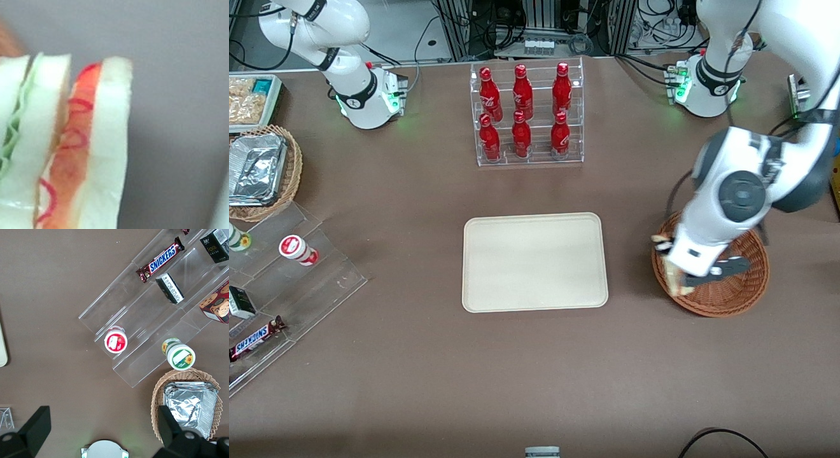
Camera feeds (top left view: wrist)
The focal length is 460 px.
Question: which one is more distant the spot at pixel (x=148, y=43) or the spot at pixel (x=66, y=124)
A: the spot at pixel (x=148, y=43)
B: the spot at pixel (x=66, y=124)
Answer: A

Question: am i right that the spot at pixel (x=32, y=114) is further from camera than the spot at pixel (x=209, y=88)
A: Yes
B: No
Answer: B

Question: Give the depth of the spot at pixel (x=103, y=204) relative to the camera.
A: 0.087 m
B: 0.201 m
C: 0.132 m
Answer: C

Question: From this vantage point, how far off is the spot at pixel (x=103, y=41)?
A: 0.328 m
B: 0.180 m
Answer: A

